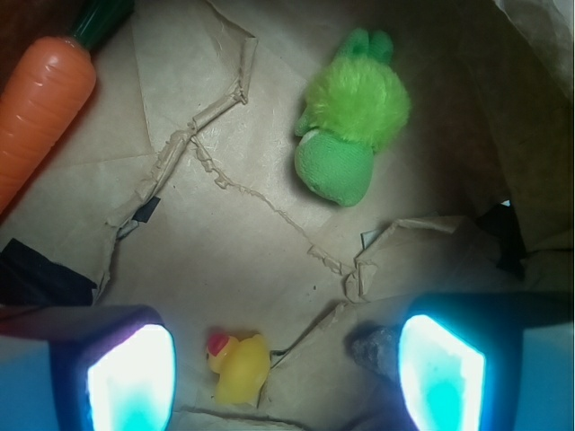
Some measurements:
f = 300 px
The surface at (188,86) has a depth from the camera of 5.5 in.
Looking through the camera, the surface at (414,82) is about 5.5 in away.
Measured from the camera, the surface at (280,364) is 6.3 in away.
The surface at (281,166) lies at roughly 6.0 in from the camera.
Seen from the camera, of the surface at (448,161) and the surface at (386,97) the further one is the surface at (448,161).
